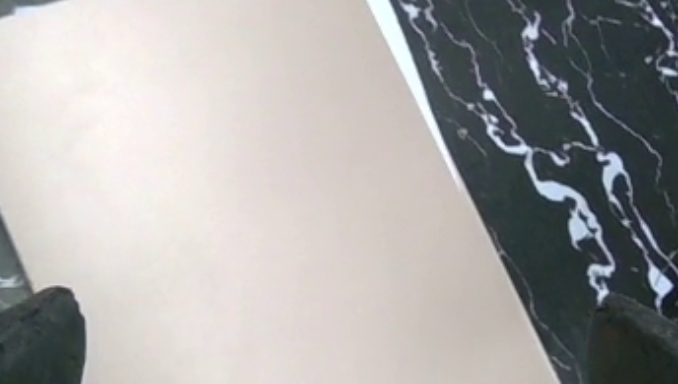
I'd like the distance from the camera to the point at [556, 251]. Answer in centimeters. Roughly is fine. 50
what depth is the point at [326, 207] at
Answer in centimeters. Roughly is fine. 47
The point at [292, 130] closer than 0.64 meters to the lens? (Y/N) Y
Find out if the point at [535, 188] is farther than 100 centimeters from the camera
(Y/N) N
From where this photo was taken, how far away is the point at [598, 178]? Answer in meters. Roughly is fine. 0.53
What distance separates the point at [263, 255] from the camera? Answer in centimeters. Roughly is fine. 45
